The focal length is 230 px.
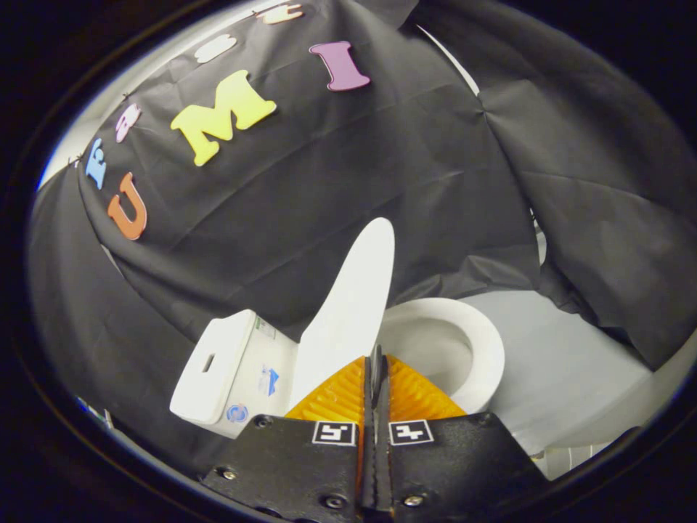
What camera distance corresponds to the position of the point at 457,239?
3.205 ft

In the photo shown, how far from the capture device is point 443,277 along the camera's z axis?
43.73 inches

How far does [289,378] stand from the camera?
495 millimetres

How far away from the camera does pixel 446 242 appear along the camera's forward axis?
39.34 inches

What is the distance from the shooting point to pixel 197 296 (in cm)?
112.6

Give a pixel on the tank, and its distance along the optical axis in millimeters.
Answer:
(214, 363), 405 millimeters

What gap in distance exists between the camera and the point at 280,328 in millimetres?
1321

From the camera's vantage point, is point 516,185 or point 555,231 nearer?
point 555,231

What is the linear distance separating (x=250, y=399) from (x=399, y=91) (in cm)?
112.6

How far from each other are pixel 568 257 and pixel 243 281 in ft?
4.693

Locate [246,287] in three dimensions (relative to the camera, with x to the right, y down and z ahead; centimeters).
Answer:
(-53.4, 14.9, 112.8)

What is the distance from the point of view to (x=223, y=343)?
46.5 cm

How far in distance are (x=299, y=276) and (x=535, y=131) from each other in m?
1.163

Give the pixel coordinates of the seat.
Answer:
(480,341)

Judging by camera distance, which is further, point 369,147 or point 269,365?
point 369,147

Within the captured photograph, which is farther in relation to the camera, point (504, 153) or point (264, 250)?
point (264, 250)

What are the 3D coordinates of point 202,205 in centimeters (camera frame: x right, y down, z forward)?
(-64.6, -27.5, 84.9)

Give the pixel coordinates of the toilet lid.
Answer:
(351, 305)

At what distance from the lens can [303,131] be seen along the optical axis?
0.721 m

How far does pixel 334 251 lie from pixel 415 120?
720 millimetres
